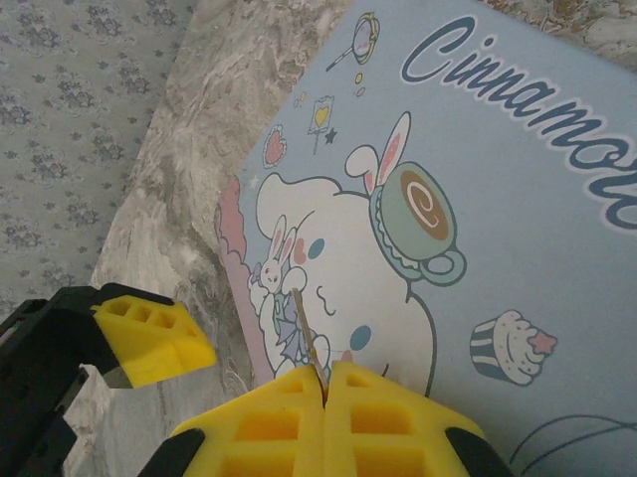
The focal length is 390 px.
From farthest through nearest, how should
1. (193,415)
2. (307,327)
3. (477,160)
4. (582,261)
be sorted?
(193,415), (307,327), (477,160), (582,261)

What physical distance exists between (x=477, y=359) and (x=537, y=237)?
2.8 cm

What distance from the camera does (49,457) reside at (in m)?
0.185

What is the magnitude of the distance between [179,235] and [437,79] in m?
0.342

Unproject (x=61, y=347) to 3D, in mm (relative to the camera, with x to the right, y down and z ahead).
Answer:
(-134, 56, 199)

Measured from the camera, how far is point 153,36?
614mm

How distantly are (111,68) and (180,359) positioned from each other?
56.5 cm

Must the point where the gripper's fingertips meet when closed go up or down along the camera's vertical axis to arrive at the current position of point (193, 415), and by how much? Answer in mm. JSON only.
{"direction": "down", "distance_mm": 99}

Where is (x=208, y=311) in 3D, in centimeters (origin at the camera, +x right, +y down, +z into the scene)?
(-9.1, 5.9, 31.6)

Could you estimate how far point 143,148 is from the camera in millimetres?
576

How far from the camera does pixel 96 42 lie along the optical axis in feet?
1.879

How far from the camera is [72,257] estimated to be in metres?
0.641

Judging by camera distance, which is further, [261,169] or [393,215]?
[261,169]

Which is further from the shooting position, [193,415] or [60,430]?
[193,415]

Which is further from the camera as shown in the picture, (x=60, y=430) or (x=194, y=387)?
(x=194, y=387)

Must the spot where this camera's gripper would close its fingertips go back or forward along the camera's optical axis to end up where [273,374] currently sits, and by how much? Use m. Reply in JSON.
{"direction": "forward", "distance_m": 0.034}

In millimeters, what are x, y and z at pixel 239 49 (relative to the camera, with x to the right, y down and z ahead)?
(-86, -203, 413)

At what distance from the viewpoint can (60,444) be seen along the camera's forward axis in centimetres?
19.2

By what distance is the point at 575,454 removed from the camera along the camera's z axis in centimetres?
6.5

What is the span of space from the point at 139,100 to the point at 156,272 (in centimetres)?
36.0

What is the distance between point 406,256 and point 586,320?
42mm

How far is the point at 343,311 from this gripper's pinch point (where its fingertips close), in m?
0.024

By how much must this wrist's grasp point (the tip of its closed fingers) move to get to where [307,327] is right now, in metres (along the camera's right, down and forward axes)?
(-0.005, -0.009, 0.024)

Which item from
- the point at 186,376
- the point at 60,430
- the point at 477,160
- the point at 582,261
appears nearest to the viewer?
the point at 582,261

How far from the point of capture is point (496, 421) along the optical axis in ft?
0.248

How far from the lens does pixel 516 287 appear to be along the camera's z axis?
7.9 centimetres

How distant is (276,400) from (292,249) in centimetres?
6.8
